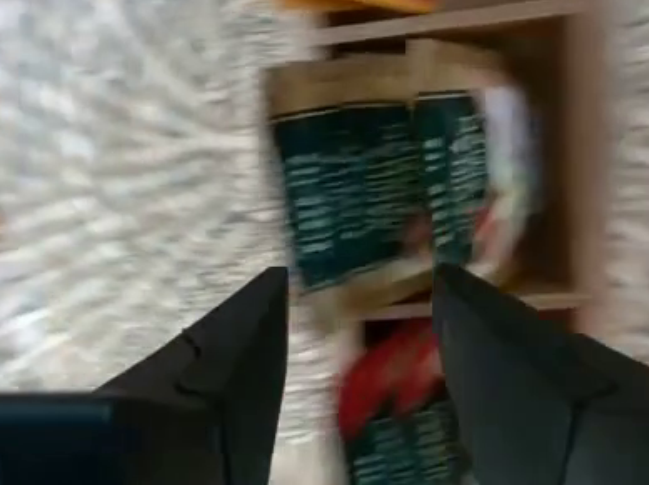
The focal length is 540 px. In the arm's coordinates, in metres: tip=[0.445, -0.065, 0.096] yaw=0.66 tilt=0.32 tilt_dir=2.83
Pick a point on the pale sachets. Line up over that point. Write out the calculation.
Pale sachets: pixel (361, 185)
Where the gripper would land: (376, 262)
Error right in the picture ≈ -0.003 m
Error up in the picture ≈ 0.020 m
Picture right, in the arm's axes = (cos(yaw), sin(yaw)) = (cos(0.66), sin(0.66)) = (0.790, 0.613)
Picture up, in the arm's axes = (-sin(yaw), cos(yaw)) = (-0.613, 0.790)
Move = error right × picture right + error up × picture up = -0.003 × (0.790, 0.613) + 0.020 × (-0.613, 0.790) = (-0.015, 0.014) m
Goal = tip + move = (0.445, -0.065) + (-0.015, 0.014) = (0.430, -0.051) m
Distance to move = √((-0.015)² + 0.014²) = 0.021 m
Lined up to begin with (within 0.02 m)? 0.021 ≥ 0.02, so no
